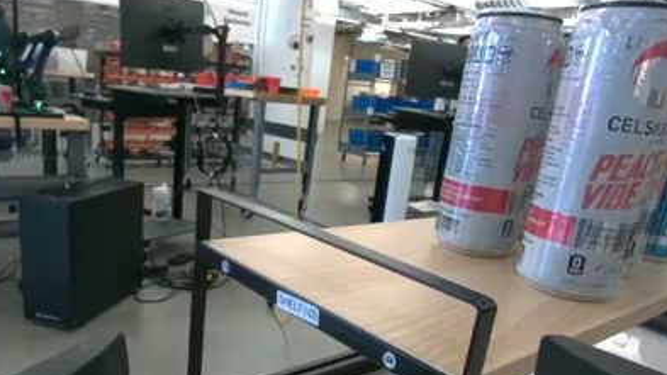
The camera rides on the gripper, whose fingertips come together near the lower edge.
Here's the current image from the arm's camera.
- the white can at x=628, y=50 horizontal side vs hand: right
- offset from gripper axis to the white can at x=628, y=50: right: 18 cm, up: 6 cm
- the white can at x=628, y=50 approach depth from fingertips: 22 cm
